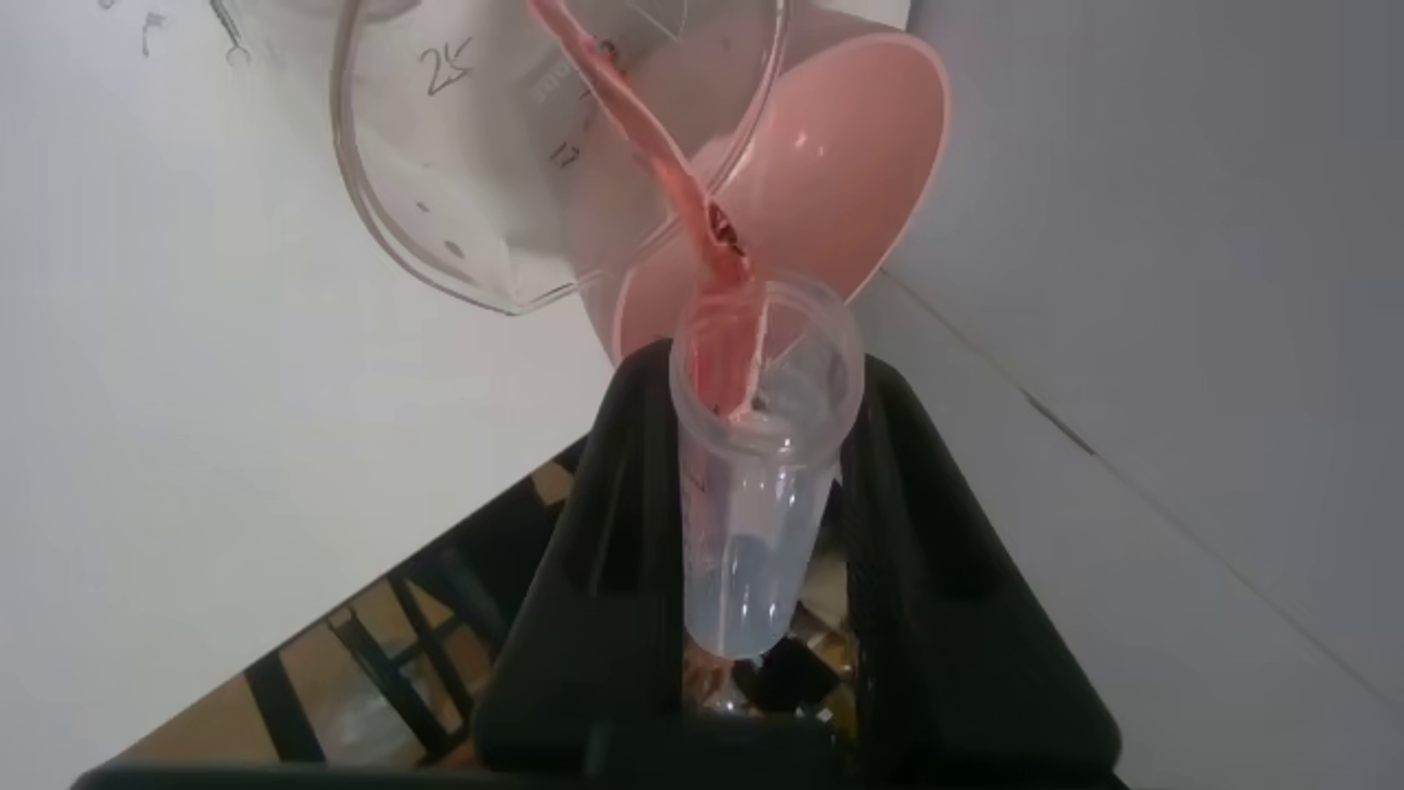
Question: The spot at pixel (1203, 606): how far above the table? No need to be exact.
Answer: Its height is 28 cm.

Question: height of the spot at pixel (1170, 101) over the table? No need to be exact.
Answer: Its height is 12 cm.

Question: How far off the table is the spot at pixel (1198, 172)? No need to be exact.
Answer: Its height is 14 cm.

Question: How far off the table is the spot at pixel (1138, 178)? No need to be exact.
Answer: Its height is 12 cm.

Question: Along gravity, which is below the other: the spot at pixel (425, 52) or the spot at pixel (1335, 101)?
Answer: It's the spot at pixel (425, 52).

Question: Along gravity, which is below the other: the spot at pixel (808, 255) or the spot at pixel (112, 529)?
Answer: The spot at pixel (112, 529) is lower.

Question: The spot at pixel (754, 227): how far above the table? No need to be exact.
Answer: It's 3 cm up.

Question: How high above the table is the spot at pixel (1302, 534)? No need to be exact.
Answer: It's 27 cm up.

